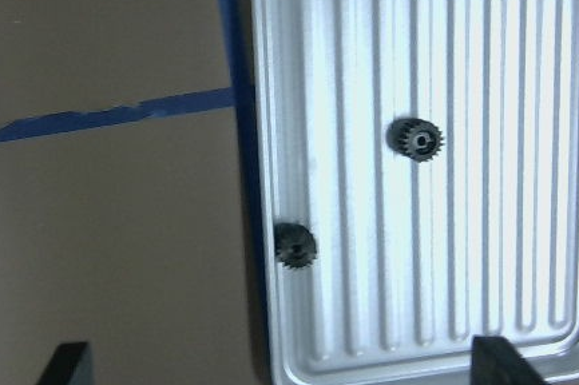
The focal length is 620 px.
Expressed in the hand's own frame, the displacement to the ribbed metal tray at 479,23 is 12 centimetres right, 9 centimetres up and 19 centimetres forward.
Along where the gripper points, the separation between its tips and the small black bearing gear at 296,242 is 17 centimetres.
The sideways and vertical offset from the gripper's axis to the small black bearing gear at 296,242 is 2 centimetres right and 2 centimetres down.
